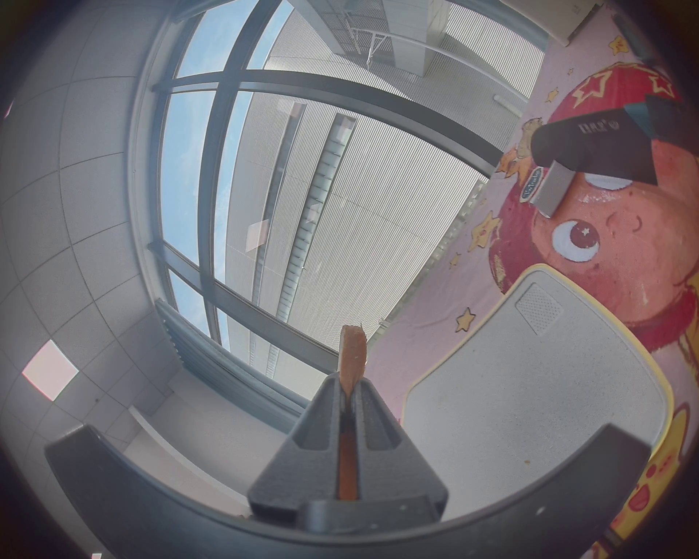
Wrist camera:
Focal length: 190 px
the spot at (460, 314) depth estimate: 0.25 m
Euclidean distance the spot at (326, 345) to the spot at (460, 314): 1.24 m
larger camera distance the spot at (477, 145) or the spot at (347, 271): the spot at (347, 271)
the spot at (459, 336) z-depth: 0.23 m
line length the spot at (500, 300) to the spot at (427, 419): 0.17 m
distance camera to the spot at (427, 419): 0.19 m
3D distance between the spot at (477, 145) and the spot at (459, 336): 0.65 m
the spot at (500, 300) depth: 0.18 m
